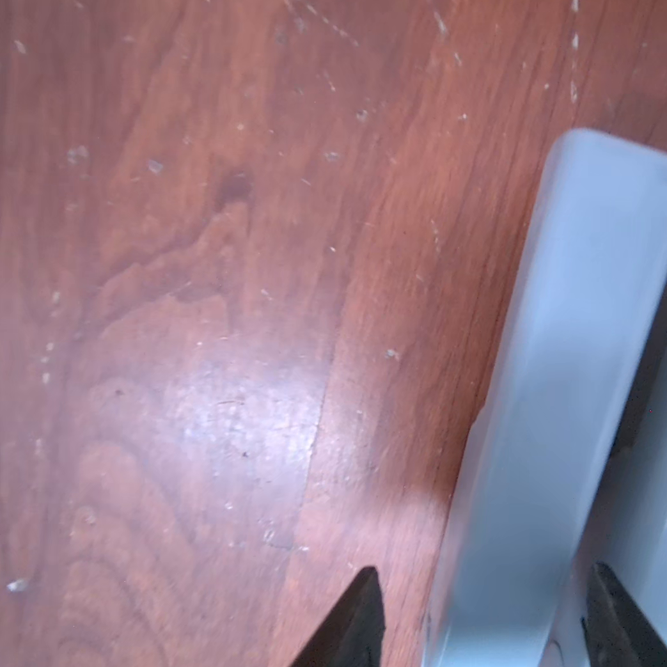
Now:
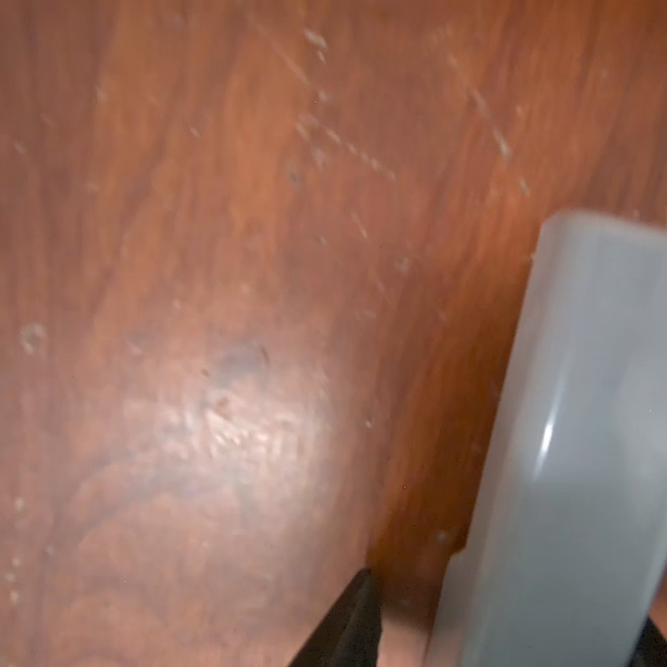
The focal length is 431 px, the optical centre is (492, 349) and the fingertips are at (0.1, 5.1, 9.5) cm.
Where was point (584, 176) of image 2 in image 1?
[504, 52]
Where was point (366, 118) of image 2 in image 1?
out of view
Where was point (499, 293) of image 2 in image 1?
[438, 143]
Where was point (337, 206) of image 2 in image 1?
[313, 65]
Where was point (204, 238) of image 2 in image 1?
[211, 83]
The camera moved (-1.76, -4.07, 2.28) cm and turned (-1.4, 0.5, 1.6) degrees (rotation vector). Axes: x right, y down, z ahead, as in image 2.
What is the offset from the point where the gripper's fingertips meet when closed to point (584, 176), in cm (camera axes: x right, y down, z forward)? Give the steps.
Match in image 1: (504, 52)
Lens distortion: small, but non-square pixels can throw off triangulation
Depth by eye ≈ 8.3 cm
Right of the camera ≈ 1.8 cm
Down from the camera ≈ -3.1 cm
From the fingertips = (right, down, depth) - fingertips = (1.8, -3.1, 8.3) - (0.1, 5.1, 9.5) = (1.7, -8.2, -1.2) cm
Between the fingers? no
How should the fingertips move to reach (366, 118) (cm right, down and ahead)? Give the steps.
Match in image 1: out of view, so can't triangulate
Depth by eye ≈ 7.6 cm
Right of the camera ≈ -2.2 cm
Down from the camera ≈ -3.8 cm
From the fingertips = (right, down, depth) - fingertips = (-2.2, -3.8, 7.6) - (0.1, 5.1, 9.5) = (-2.3, -8.9, -1.9) cm
Between the fingers? no
